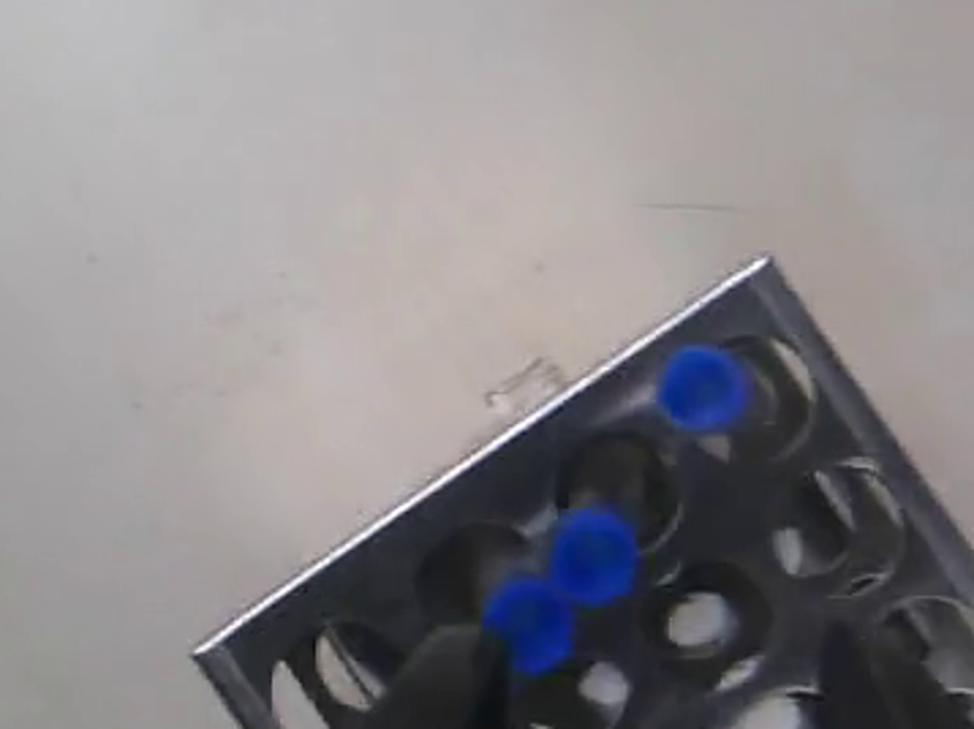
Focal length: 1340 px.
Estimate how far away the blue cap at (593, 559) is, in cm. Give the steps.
Real span: about 1.3 cm
Opposite edges: (593, 507), (593, 605)
Span in the image = 605 - 507 = 98 px
Distance from the camera = focal length * real span / span in the image = 1340 * 1.3 / 98 = 17.8 cm
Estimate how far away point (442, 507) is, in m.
0.212
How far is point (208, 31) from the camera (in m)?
0.302
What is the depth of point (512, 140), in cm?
30.5
